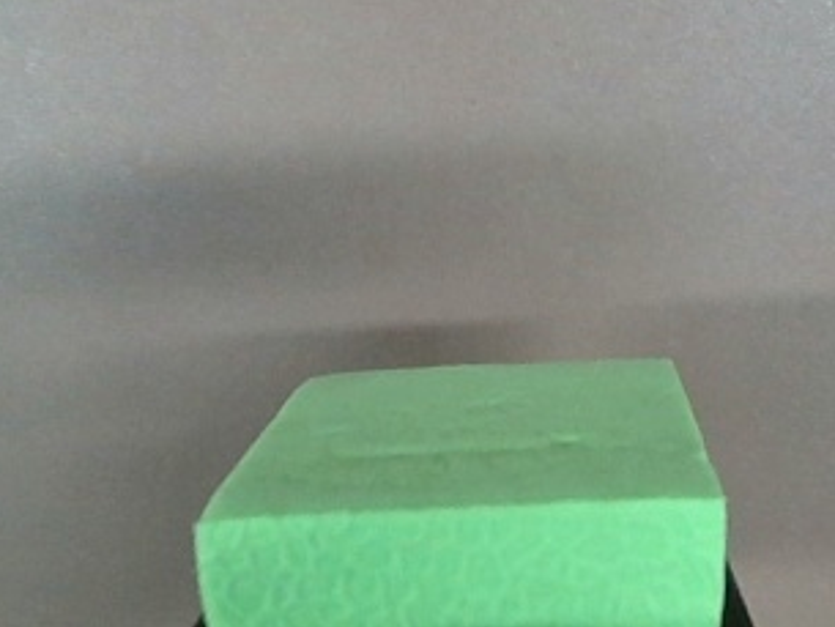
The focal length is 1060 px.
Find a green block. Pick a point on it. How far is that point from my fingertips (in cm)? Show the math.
Where the fingertips would meet: at (487, 579), depth ≈ 16.4 cm
Green block: at (461, 565), depth ≈ 12.1 cm
Forward = object depth − fingertip depth = 12.1 − 16.4 = -4.3 cm
Right of the fingertips ≈ 0.0 cm
Down from the fingertips ≈ -1.7 cm
Distance = √(forward² + right² + down²) = √((-4.3)² + 0.0² + (-1.7)²) = 4.6 cm
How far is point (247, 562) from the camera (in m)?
0.121
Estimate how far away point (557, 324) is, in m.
0.258
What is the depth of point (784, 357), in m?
0.255
